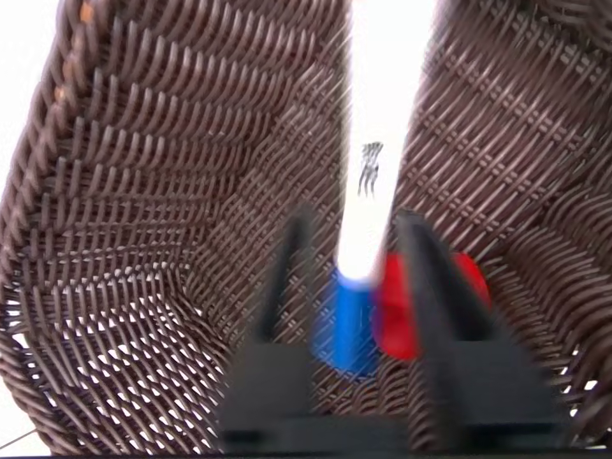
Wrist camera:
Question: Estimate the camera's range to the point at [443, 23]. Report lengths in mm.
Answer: 168 millimetres

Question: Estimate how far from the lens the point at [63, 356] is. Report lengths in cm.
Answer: 21.6 centimetres

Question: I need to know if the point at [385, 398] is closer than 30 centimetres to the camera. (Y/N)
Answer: Y

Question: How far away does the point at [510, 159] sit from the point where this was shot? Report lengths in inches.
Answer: 6.4 inches

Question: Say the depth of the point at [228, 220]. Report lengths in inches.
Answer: 9.7 inches

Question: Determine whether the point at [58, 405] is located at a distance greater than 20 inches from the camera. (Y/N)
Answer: N

